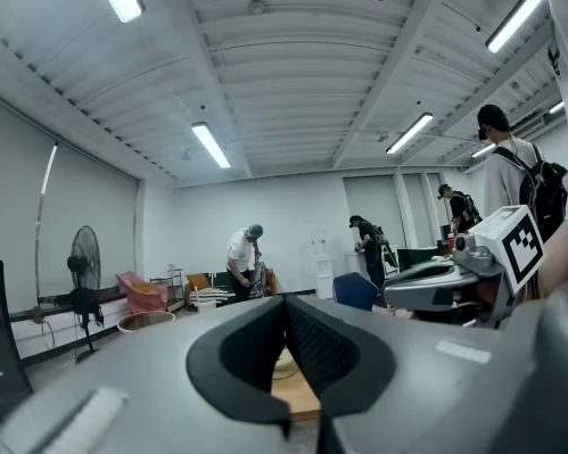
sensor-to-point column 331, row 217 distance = 3.9 metres
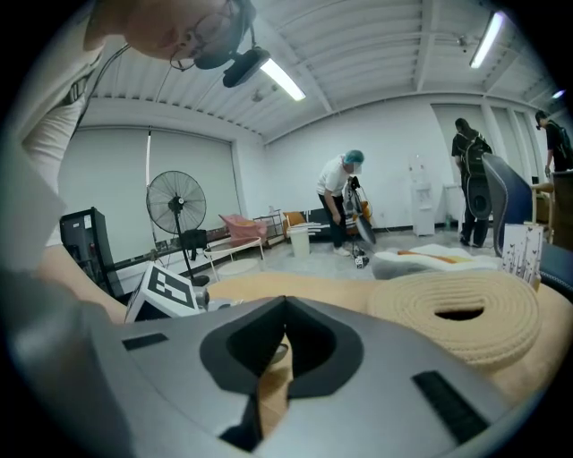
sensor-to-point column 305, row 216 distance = 3.3 metres
